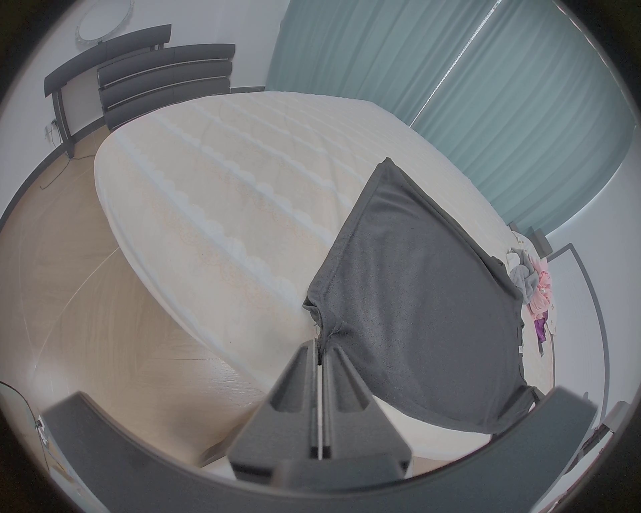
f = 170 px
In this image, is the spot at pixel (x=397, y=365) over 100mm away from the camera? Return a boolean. true
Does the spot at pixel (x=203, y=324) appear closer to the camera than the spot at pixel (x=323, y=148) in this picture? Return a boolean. true
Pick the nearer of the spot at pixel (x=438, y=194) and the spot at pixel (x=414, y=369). the spot at pixel (x=414, y=369)
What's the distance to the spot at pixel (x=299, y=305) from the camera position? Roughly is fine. 147mm
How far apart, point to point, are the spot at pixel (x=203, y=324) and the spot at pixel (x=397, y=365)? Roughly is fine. 173mm
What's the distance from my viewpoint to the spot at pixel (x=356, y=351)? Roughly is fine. 132mm
